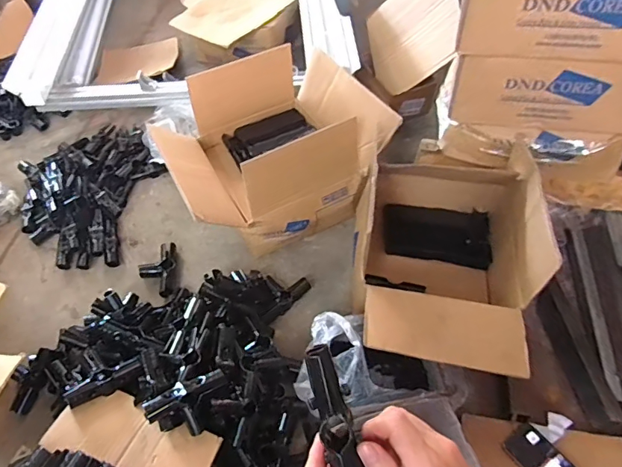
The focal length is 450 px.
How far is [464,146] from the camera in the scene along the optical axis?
1.013m

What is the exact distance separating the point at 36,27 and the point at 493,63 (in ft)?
4.148

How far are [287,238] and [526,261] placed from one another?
1.532ft

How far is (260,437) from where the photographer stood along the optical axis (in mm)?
726

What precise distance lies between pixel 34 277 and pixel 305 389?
0.681 m

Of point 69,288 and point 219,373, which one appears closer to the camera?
point 219,373

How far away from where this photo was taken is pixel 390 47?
4.504 feet

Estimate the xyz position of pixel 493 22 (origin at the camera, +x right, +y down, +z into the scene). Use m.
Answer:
(0.281, -0.329, 0.805)

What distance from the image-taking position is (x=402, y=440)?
0.345 m

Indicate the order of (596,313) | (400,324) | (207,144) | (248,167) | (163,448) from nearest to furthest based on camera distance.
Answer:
(163,448) → (400,324) → (248,167) → (596,313) → (207,144)

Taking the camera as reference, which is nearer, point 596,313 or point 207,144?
point 596,313

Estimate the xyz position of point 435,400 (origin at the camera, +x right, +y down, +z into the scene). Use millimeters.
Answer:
(199, 276, 747)

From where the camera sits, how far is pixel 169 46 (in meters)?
1.574

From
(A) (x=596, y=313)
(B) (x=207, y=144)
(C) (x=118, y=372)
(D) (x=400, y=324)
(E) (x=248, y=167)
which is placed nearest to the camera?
(C) (x=118, y=372)

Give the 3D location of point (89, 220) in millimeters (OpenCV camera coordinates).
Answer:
(-538, -30, 1040)

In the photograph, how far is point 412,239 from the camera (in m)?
1.063

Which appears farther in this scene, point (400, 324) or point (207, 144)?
point (207, 144)

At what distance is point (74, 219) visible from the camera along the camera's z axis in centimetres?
103.9

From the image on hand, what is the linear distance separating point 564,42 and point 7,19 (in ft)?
5.408

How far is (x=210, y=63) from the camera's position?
1.577 m

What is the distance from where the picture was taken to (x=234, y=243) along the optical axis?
1058 mm

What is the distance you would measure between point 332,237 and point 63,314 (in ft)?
2.131

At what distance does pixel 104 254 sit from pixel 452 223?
2.619ft
